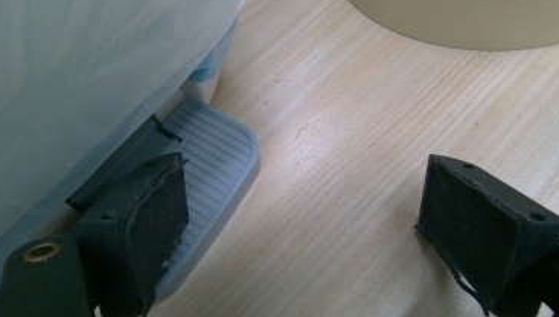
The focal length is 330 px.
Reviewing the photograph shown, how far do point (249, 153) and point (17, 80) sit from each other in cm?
7.5

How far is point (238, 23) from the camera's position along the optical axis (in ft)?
0.572

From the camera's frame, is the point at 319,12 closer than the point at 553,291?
No

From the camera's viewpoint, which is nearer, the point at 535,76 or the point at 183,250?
the point at 183,250

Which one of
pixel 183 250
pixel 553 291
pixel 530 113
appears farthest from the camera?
pixel 530 113

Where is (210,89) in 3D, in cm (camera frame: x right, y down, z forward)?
(-2.7, -2.8, 13.2)

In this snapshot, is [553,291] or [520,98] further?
[520,98]

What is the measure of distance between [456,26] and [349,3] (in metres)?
0.053

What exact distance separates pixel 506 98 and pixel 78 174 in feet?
0.510

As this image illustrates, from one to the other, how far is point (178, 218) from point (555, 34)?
0.175m

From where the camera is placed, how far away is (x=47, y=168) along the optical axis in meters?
0.075

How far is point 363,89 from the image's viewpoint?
143 millimetres

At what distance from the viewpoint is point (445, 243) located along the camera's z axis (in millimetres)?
87

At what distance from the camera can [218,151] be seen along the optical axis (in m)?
0.124

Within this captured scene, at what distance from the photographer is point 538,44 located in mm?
149

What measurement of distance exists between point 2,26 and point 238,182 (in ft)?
0.256

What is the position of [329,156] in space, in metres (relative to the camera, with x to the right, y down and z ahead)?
(0.019, -0.001, 0.128)

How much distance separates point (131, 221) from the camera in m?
0.066

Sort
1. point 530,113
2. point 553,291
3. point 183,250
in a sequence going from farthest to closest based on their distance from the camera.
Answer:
point 530,113 > point 183,250 > point 553,291

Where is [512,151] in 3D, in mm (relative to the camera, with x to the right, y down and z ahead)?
(89, -3, 126)

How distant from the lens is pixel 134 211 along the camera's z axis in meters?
0.069

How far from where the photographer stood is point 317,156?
0.128 m
